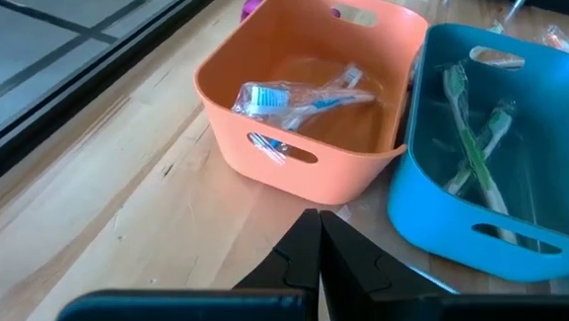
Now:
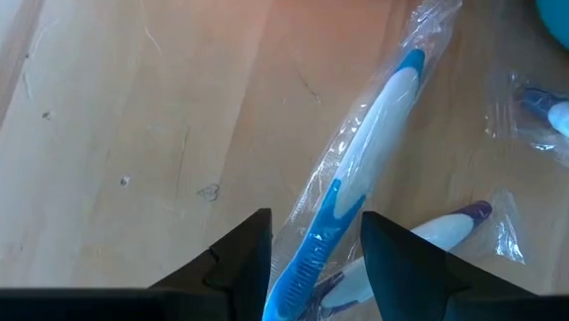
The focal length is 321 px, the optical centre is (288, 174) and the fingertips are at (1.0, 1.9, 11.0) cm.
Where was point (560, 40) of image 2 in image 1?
[402, 235]
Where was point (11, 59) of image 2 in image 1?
[112, 207]
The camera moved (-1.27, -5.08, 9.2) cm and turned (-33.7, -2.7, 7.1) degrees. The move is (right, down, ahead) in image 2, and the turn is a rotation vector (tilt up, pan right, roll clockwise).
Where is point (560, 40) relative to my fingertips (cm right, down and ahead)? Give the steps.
Same point in image 1: (402, 235)
Lens distortion: small
Corrected for the turn = (402, 235) rotated by (33.7, 2.7, -7.1) degrees = (424, 20)
Shift in x = 424 - 560 = -136 px
Pixels from centre = 424 - 288 = 136 px
Depth = (focal length * move right - pixels from centre * move ahead) / shift = (321 * (-1.27) - 136 * 9.2) / (-136) = (-407.67 - 1251.2) / (-136) = -1658.87 / (-136) = 12.2 cm
Right of the camera ~ 10.5 cm
Down from the camera ~ -5.2 cm
From the fingertips = (right, down, depth) - fingertips = (10.5, -5.2, 12.2) - (1.0, 1.9, 11.0) = (9.5, -7.1, 1.2) cm
If I closed now, would that point be between the fingertips? no
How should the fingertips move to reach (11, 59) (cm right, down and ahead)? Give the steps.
Same point in image 1: (112, 207)
Lens distortion: small
Corrected for the turn = (112, 207) rotated by (33.7, 2.7, -7.1) degrees = (108, 31)
Shift in x = 108 - 11 = 97 px
Pixels from centre = 108 - 288 = -180 px
Depth = (focal length * move right - pixels from centre * move ahead) / shift = (321 * (-1.27) - (-180) * 9.2) / 97 = (-407.67 - (-1656)) / 97 = 1248.33 / 97 = 12.9 cm
Right of the camera ~ -11.3 cm
Down from the camera ~ -4.7 cm
From the fingertips = (right, down, depth) - fingertips = (-11.3, -4.7, 12.9) - (1.0, 1.9, 11.0) = (-12.3, -6.6, 1.9) cm
If I closed now, would that point be between the fingertips? no
